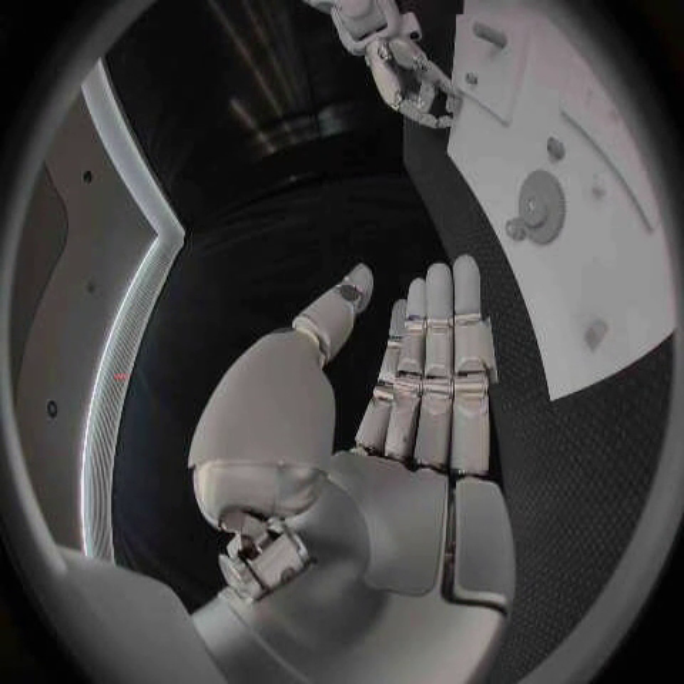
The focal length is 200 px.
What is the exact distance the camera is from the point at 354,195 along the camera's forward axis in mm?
1049

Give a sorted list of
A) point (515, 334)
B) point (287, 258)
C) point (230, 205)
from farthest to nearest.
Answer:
point (230, 205), point (287, 258), point (515, 334)

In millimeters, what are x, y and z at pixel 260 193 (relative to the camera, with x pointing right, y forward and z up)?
(-662, 1253, 938)

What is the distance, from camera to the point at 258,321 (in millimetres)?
836

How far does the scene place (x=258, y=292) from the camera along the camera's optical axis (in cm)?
90.3

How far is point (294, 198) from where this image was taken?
117.5 centimetres

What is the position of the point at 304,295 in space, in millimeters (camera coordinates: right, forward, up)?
(-180, 836, 169)

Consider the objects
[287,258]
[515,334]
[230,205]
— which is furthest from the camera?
[230,205]

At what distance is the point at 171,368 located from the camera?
86.0 cm

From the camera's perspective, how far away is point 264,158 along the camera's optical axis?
107.5cm

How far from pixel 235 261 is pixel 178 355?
574 millimetres

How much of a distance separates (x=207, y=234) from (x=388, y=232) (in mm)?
1474

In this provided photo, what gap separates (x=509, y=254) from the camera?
0.188 m

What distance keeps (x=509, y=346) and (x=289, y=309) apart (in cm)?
78.0

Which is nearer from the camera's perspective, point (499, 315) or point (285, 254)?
point (499, 315)

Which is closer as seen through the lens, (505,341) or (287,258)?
(505,341)

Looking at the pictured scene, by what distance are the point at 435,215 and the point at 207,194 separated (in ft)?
5.657

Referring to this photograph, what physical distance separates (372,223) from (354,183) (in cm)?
39.6

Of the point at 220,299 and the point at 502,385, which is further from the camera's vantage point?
the point at 220,299

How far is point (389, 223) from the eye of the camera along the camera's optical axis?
0.908 meters

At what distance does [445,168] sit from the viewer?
0.316 meters

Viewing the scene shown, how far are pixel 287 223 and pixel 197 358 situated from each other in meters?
0.815

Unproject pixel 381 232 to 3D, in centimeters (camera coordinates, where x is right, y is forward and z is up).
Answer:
(18.0, 89.1, 43.8)
